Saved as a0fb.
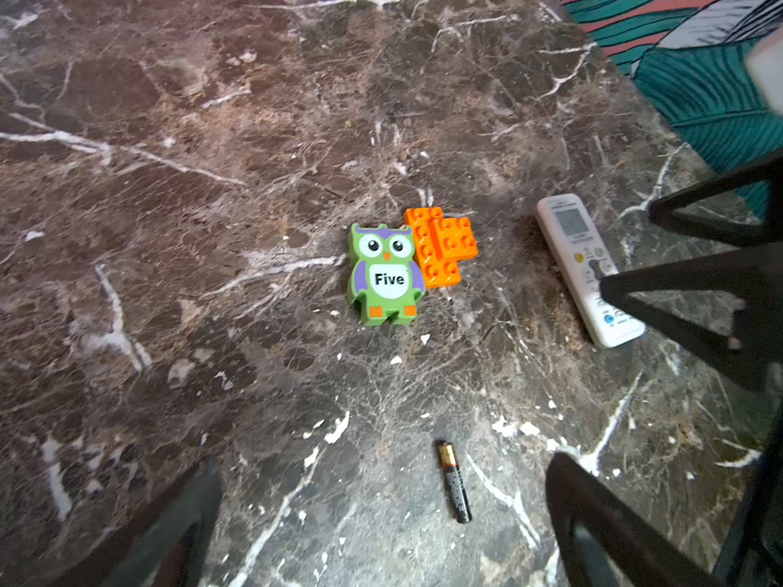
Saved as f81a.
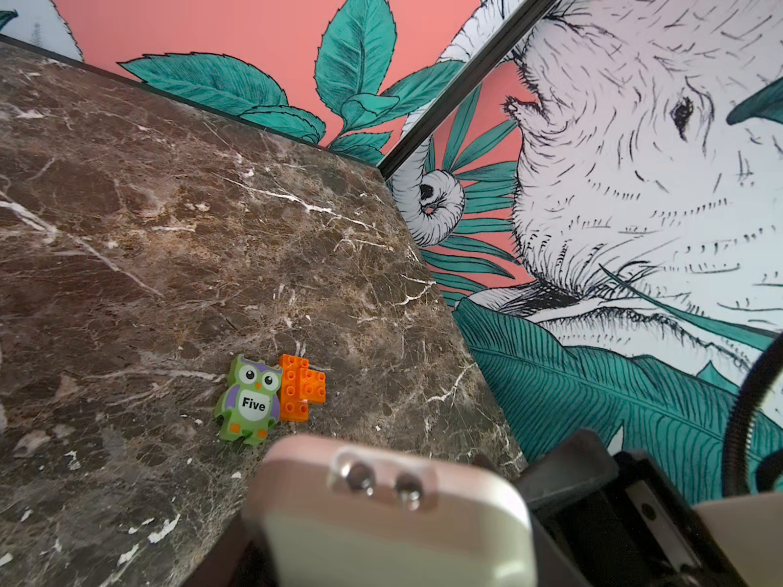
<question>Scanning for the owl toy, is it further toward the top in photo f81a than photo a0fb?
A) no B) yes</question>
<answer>A</answer>
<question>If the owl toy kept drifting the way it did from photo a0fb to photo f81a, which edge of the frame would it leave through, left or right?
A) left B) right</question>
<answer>A</answer>
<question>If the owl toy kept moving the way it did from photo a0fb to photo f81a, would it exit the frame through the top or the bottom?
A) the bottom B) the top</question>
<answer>A</answer>
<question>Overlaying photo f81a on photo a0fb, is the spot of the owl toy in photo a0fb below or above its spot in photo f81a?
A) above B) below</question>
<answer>A</answer>
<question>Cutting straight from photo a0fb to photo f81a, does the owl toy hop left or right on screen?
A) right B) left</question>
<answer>B</answer>
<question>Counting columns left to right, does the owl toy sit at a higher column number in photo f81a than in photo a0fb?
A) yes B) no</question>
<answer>B</answer>
